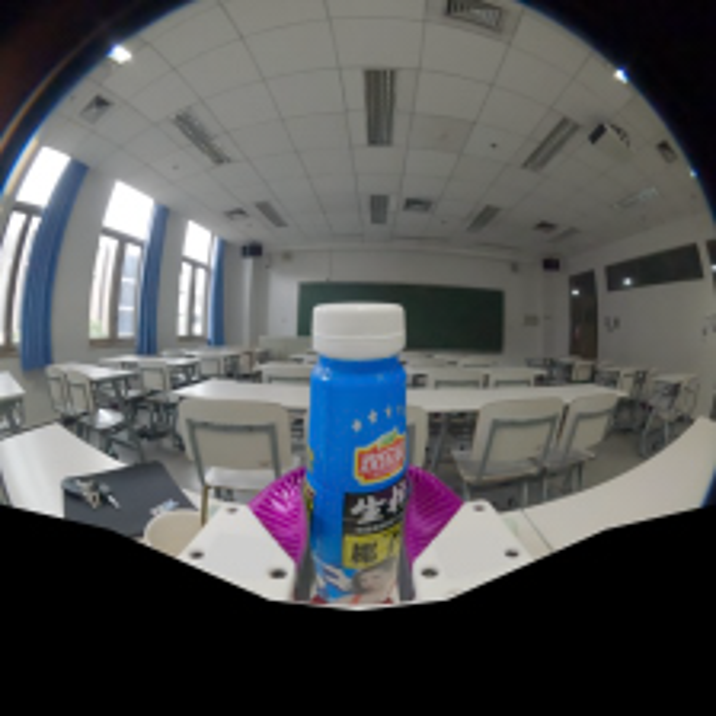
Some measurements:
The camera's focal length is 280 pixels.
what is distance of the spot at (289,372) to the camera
2.1 meters, roughly.
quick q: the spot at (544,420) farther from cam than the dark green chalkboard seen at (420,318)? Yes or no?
No
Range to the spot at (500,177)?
Around 2.6 meters.
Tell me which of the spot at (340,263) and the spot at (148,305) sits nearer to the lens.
The spot at (148,305) is nearer the lens.
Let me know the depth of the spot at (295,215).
It's 4.3 meters away.
